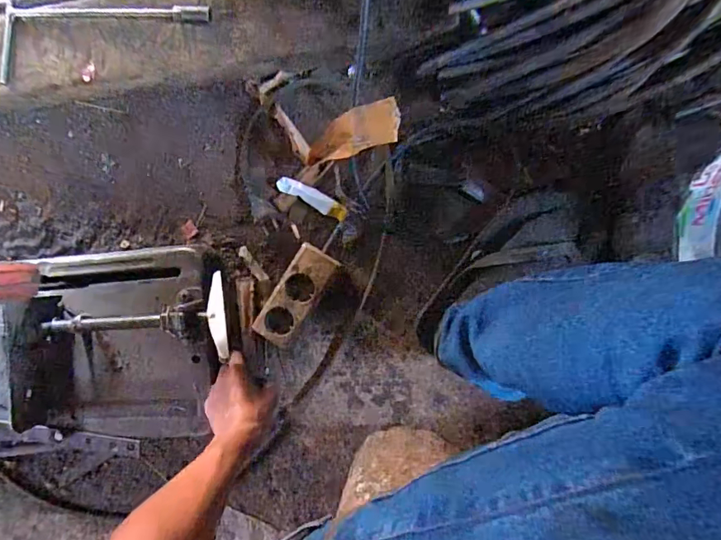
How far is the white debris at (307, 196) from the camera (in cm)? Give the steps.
Opposite edges: (277, 179), (346, 216)
Actual size ≈ 10.9 cm
Size in pixels = √((346 - 277)² + (216 - 179)²) = 78 px
Focal length ≈ 460 px
Distance = focal length · actual size / size in pixels = 460 · 10.9 / 78 = 64.3 cm
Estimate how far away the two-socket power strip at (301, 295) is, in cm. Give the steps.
Opposite edges: (324, 252), (267, 340)
Actual size ≈ 14.3 cm
Size in pixels = √((324 - 267)² + (340 - 252)²) = 105 px
Distance = focal length · actual size / size in pixels = 460 · 14.3 / 105 = 62.6 cm
